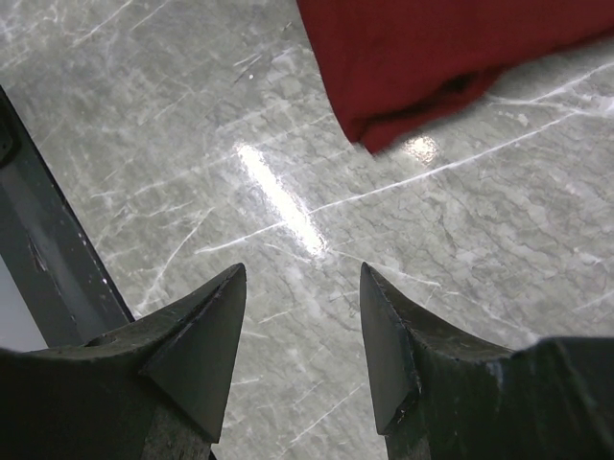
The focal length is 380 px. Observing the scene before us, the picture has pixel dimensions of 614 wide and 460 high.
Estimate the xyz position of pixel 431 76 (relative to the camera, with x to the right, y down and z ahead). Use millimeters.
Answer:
(83, -108, 266)

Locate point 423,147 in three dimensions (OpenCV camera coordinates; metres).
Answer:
(0.085, -0.063, 0.292)

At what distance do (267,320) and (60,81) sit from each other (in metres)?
0.373

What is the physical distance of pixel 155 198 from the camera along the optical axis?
38.3cm

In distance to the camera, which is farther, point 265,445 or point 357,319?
point 265,445

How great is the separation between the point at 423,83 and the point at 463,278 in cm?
14.5

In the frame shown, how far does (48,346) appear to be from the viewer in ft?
1.408

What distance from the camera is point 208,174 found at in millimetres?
361

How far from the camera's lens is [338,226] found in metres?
0.315

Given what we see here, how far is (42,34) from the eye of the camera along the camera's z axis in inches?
17.69

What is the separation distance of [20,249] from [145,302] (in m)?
0.196

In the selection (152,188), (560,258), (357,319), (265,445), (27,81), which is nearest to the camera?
(560,258)

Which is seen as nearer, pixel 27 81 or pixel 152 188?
pixel 152 188

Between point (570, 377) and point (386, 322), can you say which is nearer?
point (570, 377)

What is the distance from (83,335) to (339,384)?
291 mm

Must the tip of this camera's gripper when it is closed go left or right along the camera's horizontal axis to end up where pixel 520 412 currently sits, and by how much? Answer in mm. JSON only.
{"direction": "right", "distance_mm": 27}

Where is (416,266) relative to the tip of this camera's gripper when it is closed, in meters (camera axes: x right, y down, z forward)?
(0.085, 0.012, 0.143)

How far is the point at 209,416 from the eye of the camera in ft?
0.328

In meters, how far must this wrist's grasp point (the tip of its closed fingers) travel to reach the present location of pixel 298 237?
0.178

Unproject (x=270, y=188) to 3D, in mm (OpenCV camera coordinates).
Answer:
(-40, -36, 338)

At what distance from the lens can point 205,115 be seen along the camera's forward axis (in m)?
0.364

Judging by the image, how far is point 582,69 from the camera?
256mm

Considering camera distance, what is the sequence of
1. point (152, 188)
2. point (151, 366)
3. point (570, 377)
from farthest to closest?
point (152, 188)
point (151, 366)
point (570, 377)

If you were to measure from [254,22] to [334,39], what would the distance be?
0.088m

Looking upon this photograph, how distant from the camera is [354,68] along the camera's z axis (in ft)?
0.985

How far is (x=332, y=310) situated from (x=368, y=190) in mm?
105

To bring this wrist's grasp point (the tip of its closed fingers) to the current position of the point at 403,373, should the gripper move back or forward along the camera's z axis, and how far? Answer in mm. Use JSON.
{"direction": "back", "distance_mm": 74}
